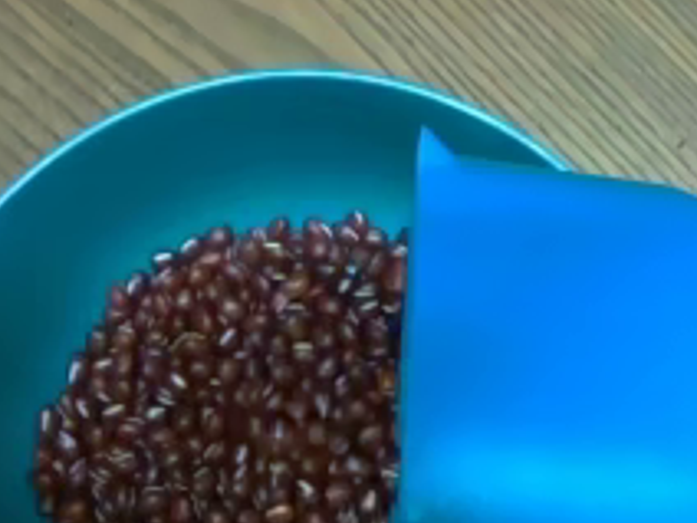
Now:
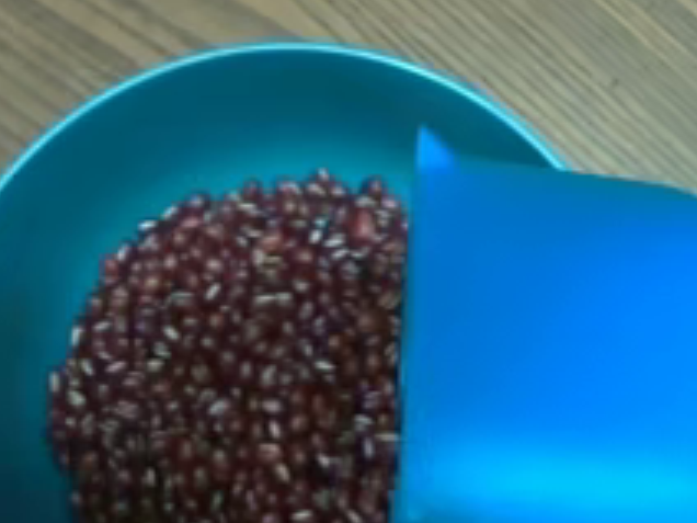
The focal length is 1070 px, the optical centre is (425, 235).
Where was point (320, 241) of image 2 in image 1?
[349, 291]
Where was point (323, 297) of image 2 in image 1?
[348, 354]
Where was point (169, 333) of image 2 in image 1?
[175, 379]
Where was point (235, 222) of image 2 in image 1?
[258, 262]
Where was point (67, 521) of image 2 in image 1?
out of view
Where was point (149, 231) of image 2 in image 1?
[164, 264]
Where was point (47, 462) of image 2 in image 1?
[29, 507]
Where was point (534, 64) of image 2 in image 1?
[596, 115]
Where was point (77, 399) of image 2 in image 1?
[68, 442]
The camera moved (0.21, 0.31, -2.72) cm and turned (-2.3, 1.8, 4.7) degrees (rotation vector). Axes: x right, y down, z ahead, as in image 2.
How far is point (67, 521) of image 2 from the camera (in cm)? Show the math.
In image 1: out of view, so can't triangulate
Depth by eye ≈ 28.0 cm
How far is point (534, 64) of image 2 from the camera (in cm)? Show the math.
In image 1: (596, 115)
Lens distortion: small
Corrected for the turn = (596, 115) rotated by (2.3, -1.8, -4.7) degrees = (550, 60)
Disparity in x = 550 − 534 = 16 px
Pixels from centre = 550 − 425 = 125 px
Depth = (focal length × move right − pixels from centre × move ahead) ÷ disparity = (1070 × 0.21 − 125 × (-2.72)) ÷ 16 = (224.7 − (-340)) ÷ 16 = 564.7 ÷ 16 = 35.3 cm
